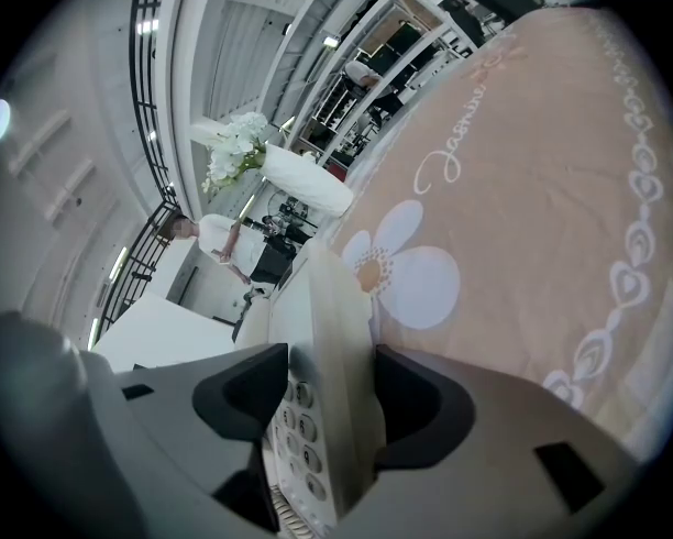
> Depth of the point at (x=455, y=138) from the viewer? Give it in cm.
approx. 12.0 centimeters
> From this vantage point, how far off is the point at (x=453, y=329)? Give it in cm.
approx. 7.9 centimeters
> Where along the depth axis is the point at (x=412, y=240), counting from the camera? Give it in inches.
approx. 5.2 inches
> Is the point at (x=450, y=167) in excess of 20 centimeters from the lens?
no
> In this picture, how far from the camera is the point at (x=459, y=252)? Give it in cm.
approx. 9.3 centimeters
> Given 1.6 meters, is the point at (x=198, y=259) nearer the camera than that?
no
